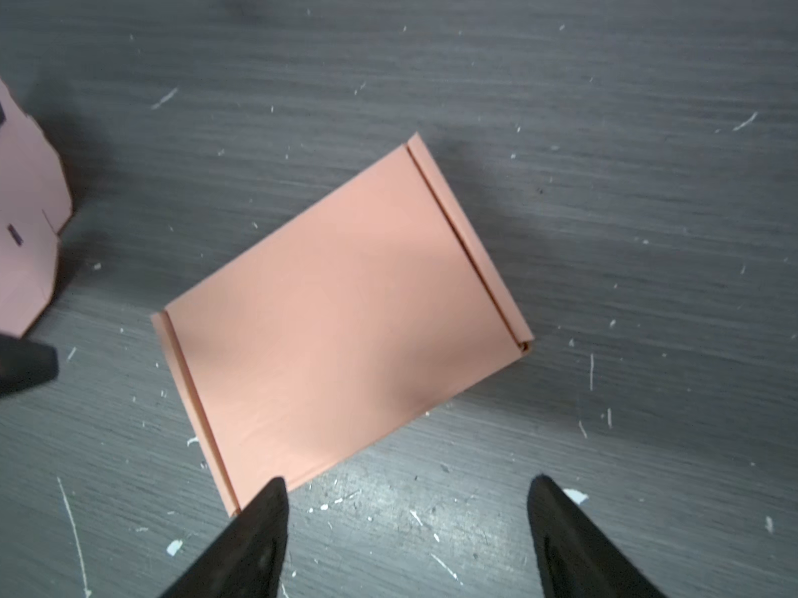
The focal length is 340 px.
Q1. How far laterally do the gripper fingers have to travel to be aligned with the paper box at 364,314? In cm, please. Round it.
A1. I'd say 2 centimetres to the left.

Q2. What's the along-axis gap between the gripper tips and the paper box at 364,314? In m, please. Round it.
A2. Estimated 0.07 metres.

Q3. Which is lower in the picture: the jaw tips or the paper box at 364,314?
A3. In the picture, the jaw tips appear lower than the paper box at 364,314.

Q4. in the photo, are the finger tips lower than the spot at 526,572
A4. No.

